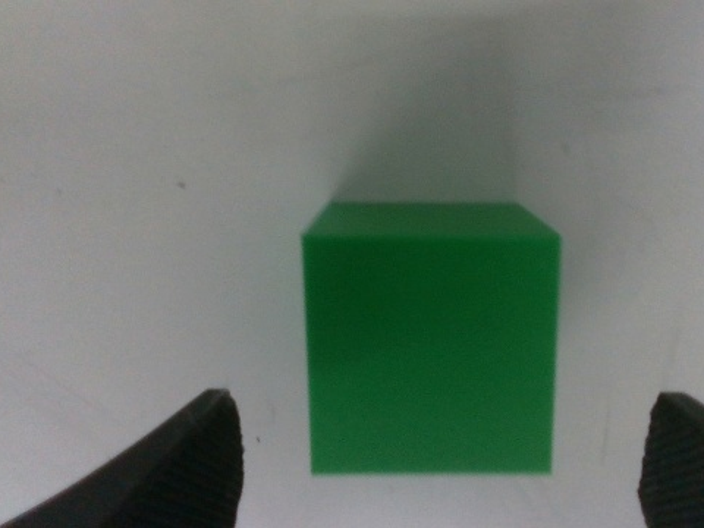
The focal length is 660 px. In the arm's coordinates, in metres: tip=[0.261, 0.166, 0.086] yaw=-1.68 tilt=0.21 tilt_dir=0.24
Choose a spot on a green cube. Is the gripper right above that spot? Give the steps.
Green cube: at (430, 355)
Where the gripper would land: (447, 391)
Error right in the image ≈ -0.004 m
Error up in the image ≈ 0.009 m
Image right, in the arm's axes = (cos(yaw), sin(yaw)) = (cos(-1.68), sin(-1.68)) = (-0.109, -0.994)
Image up, in the arm's axes = (-sin(yaw), cos(yaw)) = (0.994, -0.109)
Move = error right × image right + error up × image up = -0.004 × (-0.109, -0.994) + 0.009 × (0.994, -0.109) = (0.009, 0.003) m
Target = tip + move = (0.261, 0.166) + (0.009, 0.003) = (0.270, 0.169) m
Distance to move = √(0.009² + 0.003²) = 0.009 m
Lined up (within 0.02 m)? 0.009 < 0.02, so yes
